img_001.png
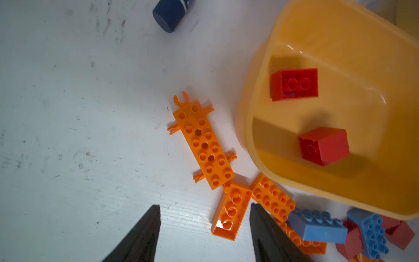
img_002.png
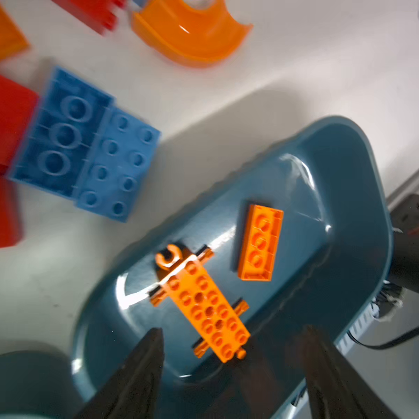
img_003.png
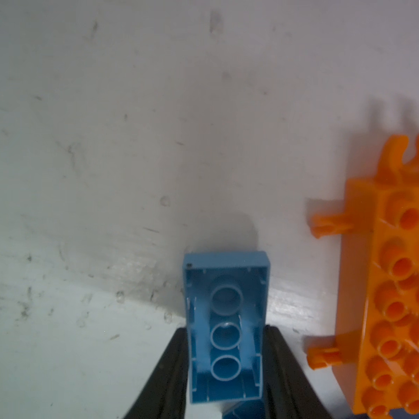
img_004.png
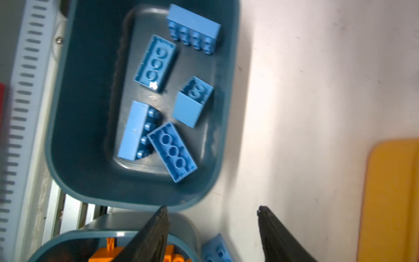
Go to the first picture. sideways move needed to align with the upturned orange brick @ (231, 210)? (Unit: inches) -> 1.3 to the right
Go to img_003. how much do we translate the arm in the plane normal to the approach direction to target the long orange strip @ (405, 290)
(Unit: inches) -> 2.6 to the right / 0.9 up
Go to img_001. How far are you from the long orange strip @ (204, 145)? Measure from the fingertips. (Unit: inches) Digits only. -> 3.2
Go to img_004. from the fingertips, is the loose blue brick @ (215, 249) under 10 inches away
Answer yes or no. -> Yes
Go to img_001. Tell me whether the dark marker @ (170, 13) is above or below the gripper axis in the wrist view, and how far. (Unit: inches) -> 4.7 up
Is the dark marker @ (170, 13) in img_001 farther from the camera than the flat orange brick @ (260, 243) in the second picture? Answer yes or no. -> No
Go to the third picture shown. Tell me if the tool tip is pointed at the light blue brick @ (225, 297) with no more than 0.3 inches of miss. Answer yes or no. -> No
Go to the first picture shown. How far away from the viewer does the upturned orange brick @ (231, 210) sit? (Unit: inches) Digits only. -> 7.4
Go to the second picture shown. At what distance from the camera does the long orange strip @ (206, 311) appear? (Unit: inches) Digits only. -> 7.7
